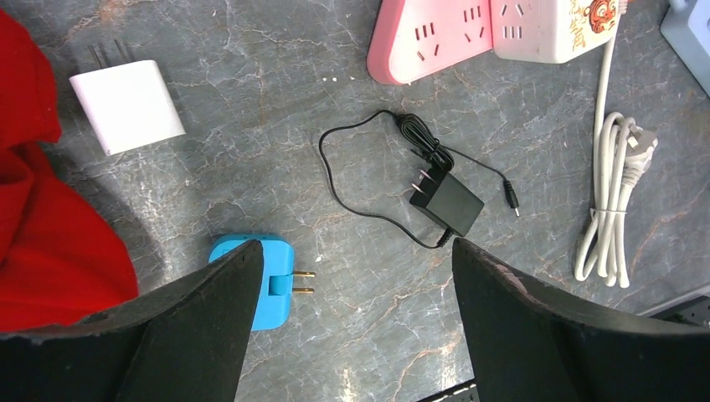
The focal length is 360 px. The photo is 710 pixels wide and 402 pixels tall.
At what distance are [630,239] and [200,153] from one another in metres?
0.473

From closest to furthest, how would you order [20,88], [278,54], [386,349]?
[20,88]
[278,54]
[386,349]

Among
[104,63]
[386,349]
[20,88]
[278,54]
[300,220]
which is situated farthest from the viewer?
[386,349]

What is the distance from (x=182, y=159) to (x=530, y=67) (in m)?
0.298

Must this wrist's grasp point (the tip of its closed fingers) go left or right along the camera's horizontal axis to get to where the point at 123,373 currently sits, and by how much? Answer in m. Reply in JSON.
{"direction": "left", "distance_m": 0.038}

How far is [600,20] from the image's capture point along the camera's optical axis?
0.228m

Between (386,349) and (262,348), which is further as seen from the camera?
(386,349)

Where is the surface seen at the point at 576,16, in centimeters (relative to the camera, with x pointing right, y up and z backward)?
(13.1, 11.3, -21.7)

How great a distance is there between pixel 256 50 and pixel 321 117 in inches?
2.36

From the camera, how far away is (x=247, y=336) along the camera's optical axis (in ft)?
0.419

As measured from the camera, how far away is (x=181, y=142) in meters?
0.226

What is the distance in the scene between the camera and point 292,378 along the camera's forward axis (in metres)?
0.284

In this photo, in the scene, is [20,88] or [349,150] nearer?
[20,88]

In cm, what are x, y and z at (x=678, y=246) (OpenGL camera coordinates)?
(41.8, -5.8, -47.1)

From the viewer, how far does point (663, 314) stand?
476 mm

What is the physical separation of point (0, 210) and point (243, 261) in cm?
12.3

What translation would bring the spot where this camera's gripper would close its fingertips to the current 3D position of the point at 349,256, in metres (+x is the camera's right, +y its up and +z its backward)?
(-0.007, -0.024, -0.136)

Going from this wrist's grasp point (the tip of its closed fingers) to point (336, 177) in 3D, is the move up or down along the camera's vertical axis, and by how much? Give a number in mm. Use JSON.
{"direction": "up", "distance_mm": 37}

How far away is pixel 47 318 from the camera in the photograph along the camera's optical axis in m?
0.172

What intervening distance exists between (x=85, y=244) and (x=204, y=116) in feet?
0.320

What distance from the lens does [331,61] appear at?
254mm

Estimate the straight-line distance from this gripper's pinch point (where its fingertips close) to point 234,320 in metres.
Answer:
0.055

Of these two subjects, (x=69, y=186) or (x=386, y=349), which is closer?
(x=69, y=186)

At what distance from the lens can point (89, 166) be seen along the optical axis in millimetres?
209

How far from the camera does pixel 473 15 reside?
253 mm

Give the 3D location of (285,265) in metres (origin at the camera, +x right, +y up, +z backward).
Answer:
(-0.052, -0.043, -0.249)

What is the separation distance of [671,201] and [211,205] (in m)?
0.529
